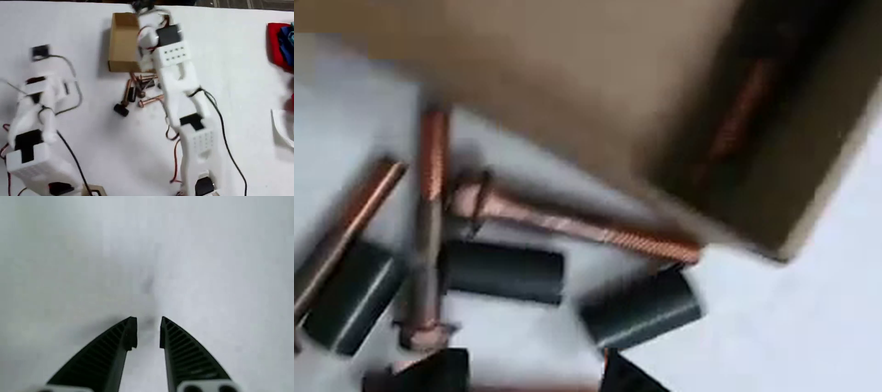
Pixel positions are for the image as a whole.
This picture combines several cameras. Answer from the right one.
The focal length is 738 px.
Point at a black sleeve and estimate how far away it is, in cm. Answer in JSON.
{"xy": [638, 310], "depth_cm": 21.1}
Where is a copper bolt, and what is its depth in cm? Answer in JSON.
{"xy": [743, 107], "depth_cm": 21.1}
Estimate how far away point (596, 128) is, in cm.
21.9
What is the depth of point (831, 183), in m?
0.165
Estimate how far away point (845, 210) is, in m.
0.230
